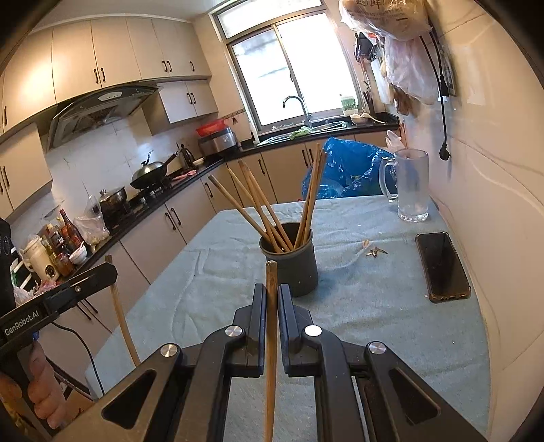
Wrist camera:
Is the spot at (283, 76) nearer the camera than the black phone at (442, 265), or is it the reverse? the black phone at (442, 265)
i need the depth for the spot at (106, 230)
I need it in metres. 0.895 m
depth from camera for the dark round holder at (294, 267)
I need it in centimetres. 29.8 cm
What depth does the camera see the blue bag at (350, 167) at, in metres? 0.765 m
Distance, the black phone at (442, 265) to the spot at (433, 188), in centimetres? 59.8 cm
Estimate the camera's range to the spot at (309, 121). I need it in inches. 65.4 in
